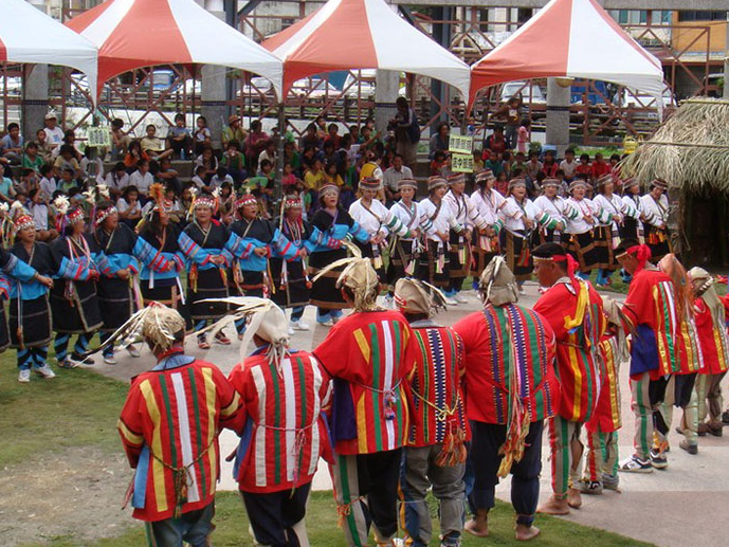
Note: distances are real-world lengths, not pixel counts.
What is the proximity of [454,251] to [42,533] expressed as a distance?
291 inches

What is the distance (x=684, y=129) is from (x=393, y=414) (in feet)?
31.3

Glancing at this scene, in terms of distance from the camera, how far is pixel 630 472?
749cm

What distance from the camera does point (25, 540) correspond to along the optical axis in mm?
6215

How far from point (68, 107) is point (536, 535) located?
2114 centimetres

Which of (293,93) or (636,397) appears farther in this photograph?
(293,93)

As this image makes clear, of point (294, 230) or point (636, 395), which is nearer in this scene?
point (636, 395)

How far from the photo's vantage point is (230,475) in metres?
7.27

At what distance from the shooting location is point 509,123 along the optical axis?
986 inches

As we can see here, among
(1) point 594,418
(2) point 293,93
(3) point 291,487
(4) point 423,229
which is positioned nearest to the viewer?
(3) point 291,487

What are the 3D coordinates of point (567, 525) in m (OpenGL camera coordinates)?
(1.16, -1.44, -6.54)

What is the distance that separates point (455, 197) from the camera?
12776 millimetres

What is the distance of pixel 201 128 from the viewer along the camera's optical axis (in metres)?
19.3

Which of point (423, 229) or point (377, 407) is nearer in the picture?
point (377, 407)

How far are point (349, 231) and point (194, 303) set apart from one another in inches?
72.2

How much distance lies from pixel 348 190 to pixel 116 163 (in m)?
3.52

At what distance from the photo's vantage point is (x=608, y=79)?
1503 centimetres

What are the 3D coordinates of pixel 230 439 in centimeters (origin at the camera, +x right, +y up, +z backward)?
(-92, -114, -791)

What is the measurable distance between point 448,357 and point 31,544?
245 centimetres

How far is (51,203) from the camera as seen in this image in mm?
13710

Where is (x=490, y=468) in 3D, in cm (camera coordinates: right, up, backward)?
(67, -103, -609)

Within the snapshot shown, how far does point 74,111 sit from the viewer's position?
27.0 meters

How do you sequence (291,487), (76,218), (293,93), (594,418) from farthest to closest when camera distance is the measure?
(293,93) → (76,218) → (594,418) → (291,487)
